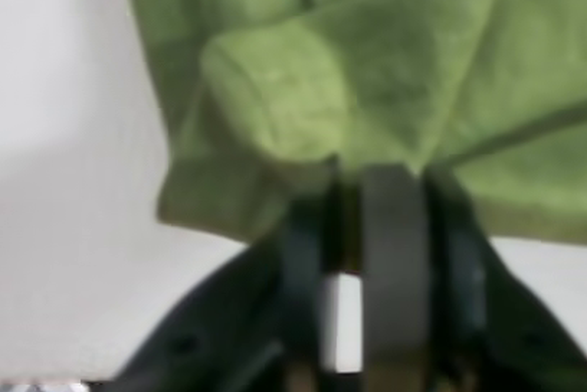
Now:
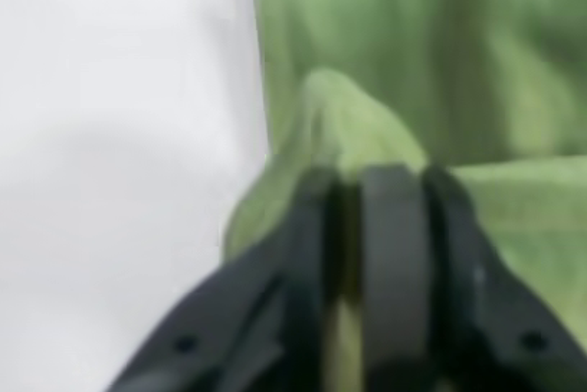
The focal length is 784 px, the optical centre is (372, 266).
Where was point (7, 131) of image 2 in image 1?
out of view
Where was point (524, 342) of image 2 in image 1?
on the gripper
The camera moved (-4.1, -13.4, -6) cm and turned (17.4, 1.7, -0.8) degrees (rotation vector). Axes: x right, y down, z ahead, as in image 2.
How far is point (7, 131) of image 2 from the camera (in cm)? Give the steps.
Same point in image 1: out of view, so can't triangulate
Depth by eye ≈ 26.1 cm
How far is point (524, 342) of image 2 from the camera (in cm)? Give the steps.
Same point in image 1: it moves with the camera, so can't triangulate
Depth by eye ≈ 8.8 cm
